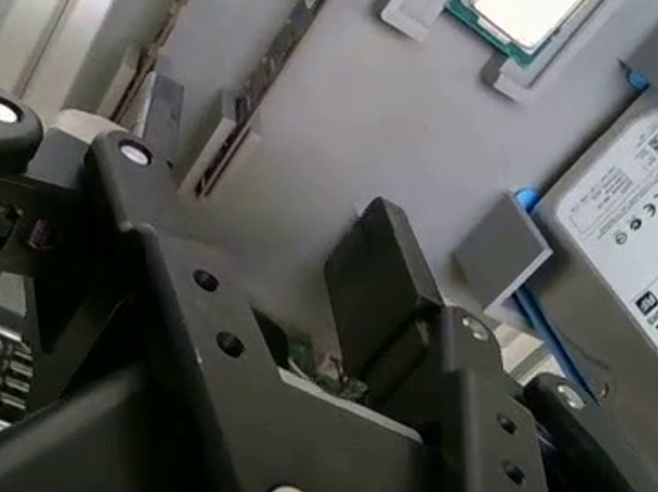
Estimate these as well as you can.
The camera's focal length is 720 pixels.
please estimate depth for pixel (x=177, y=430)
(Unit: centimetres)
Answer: 7.2
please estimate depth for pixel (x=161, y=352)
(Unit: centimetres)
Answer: 7.9
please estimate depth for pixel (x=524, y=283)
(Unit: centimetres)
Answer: 27.6
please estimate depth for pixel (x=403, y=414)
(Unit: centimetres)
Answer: 11.4
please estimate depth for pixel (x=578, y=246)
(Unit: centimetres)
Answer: 25.9
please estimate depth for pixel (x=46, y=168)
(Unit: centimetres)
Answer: 10.5
